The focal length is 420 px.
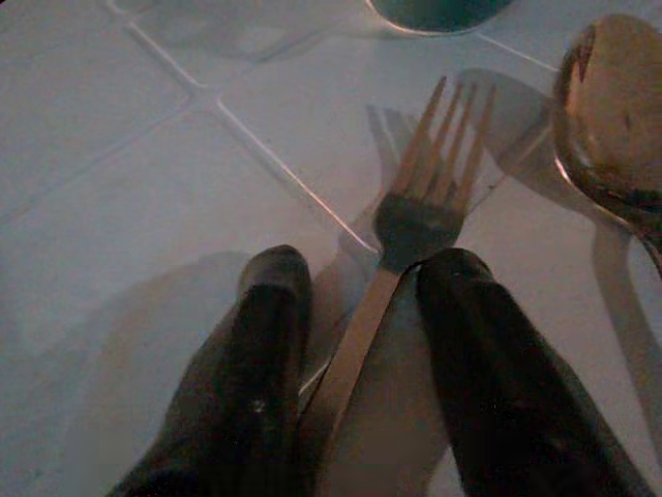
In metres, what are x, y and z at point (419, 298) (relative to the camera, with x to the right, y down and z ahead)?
(0.022, 0.014, 0.106)

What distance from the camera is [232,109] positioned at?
0.154 metres

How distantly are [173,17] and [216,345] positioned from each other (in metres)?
0.194

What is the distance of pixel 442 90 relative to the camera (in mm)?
147

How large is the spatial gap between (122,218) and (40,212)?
0.095 feet

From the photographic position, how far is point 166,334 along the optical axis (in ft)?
0.327

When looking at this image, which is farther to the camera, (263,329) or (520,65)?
(520,65)

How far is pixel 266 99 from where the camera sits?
15.5 cm

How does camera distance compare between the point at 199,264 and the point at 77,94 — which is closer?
the point at 199,264

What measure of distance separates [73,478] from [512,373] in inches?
3.37

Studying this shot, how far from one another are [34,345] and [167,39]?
149mm

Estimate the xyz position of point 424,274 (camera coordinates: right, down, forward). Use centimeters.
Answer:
(2.3, 0.8, 10.4)

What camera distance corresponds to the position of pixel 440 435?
81 mm

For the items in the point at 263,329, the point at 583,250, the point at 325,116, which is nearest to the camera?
the point at 263,329

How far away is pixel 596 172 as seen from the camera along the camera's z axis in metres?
0.110

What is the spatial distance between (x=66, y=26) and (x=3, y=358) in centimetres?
18.7

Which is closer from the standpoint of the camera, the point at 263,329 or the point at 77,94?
the point at 263,329

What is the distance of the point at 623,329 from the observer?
0.094 metres

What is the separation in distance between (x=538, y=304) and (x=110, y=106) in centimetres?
16.6

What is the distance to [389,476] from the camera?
78mm

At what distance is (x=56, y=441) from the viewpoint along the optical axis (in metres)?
0.088

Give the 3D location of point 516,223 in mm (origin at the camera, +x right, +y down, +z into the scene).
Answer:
(50, -5, 113)

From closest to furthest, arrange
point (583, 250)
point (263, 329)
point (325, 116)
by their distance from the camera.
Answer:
1. point (263, 329)
2. point (583, 250)
3. point (325, 116)
